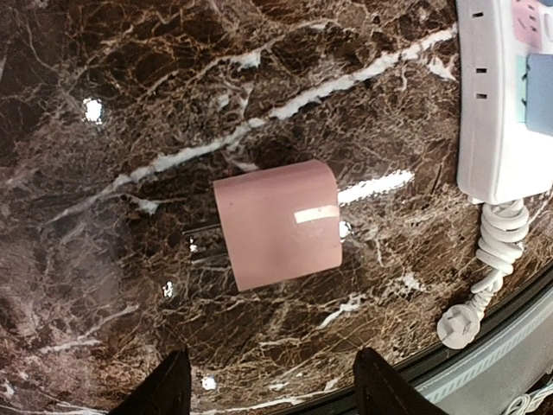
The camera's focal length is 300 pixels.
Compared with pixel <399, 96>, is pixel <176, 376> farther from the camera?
No
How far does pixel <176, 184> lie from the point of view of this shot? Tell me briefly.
In camera coordinates, pixel <176, 184> has a depth of 12cm.
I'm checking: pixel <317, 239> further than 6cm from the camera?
Yes
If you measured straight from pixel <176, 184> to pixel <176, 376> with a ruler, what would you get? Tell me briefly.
Pixel <176, 184> and pixel <176, 376> are 7cm apart.
